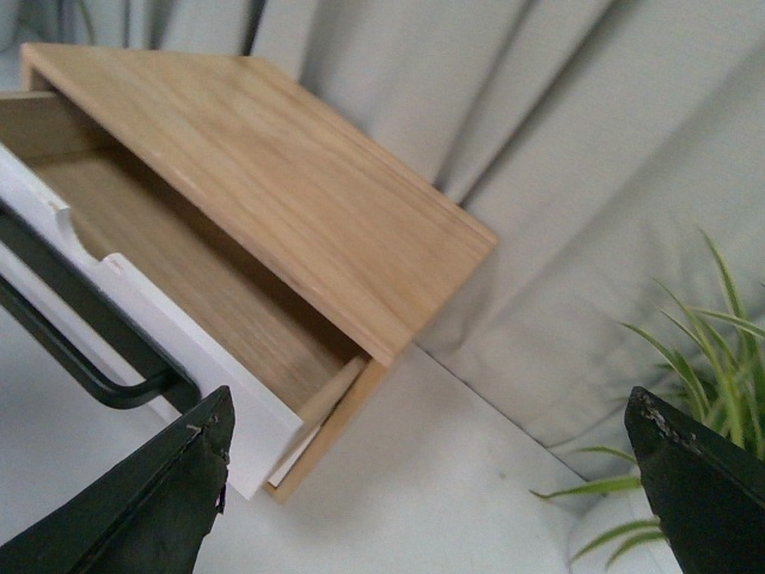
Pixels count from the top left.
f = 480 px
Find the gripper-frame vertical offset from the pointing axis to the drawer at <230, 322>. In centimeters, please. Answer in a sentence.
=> The gripper should go 12.5cm down.
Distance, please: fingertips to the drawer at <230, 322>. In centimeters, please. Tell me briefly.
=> 27.9cm, roughly.
